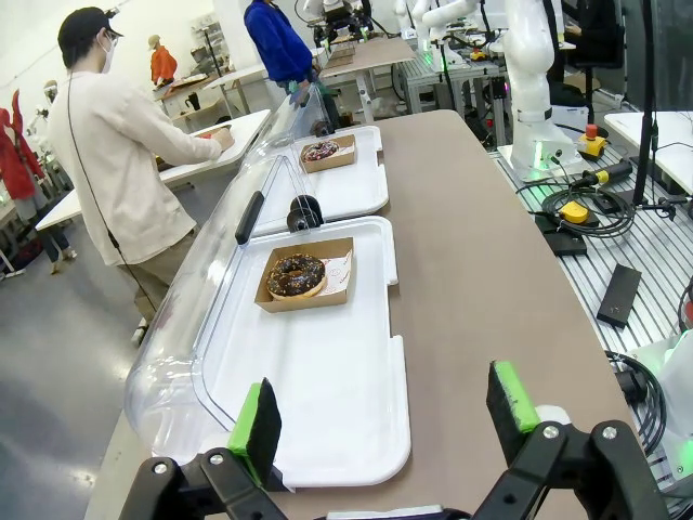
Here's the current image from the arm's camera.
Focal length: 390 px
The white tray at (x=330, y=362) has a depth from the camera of 483 mm.
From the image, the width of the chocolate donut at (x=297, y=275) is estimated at 89 mm.
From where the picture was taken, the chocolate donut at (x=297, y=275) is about 592 mm away.
